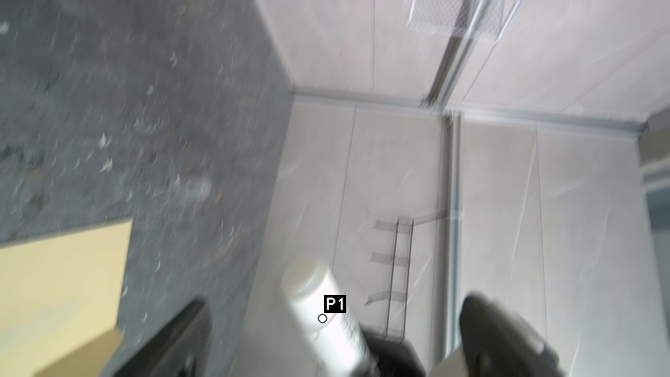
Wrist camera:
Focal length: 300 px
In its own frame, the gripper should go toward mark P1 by 0.2 inches to the left and 1.5 inches down.
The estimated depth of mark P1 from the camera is 5.3 inches.
